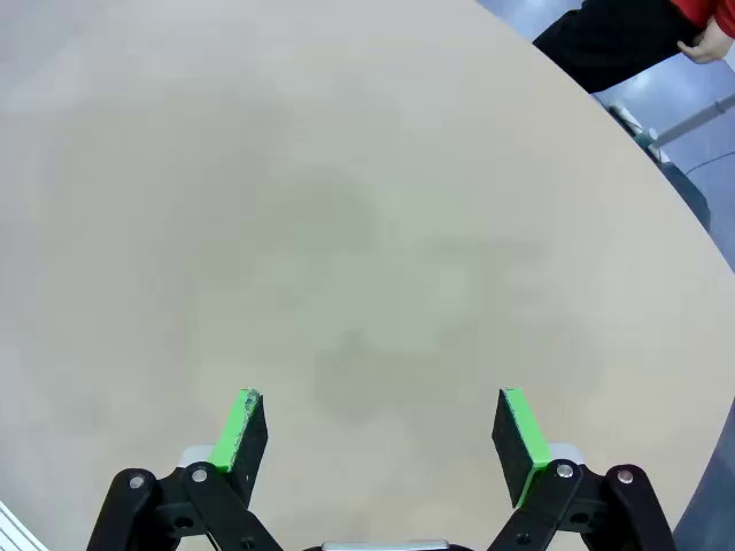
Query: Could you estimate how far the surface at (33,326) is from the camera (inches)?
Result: 8.7 in
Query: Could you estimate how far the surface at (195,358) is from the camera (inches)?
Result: 9.5 in
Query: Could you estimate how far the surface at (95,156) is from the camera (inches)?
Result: 9.5 in
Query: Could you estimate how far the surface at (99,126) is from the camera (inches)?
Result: 9.6 in
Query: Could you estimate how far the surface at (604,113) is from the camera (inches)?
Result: 12.5 in
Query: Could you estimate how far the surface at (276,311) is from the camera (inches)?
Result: 9.9 in
